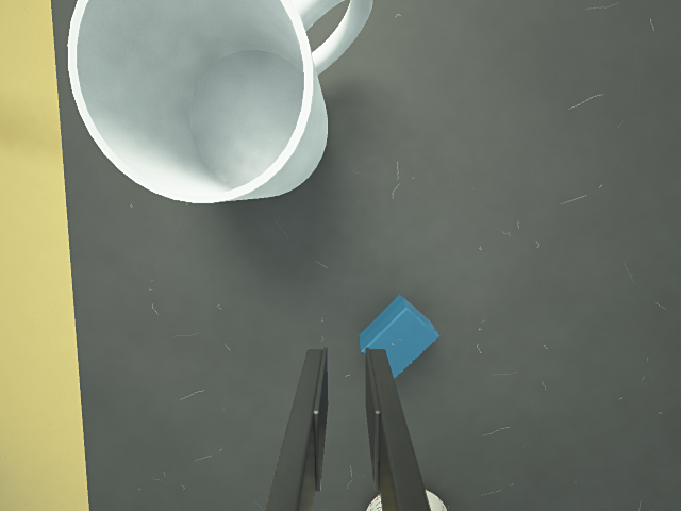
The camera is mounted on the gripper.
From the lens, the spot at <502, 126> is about eighteen centimetres away.
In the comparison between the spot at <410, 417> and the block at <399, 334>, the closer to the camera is the block at <399, 334>.
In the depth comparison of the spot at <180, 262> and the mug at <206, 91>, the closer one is the mug at <206, 91>.
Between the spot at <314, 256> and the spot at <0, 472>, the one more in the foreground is the spot at <314, 256>.
